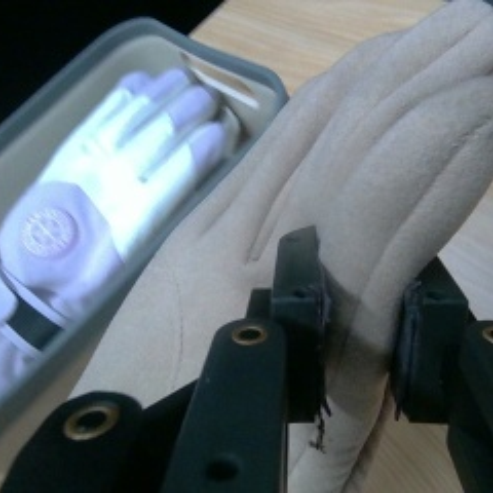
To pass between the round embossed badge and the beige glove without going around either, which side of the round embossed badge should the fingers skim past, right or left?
right
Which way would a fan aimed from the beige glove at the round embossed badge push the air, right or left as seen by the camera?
left
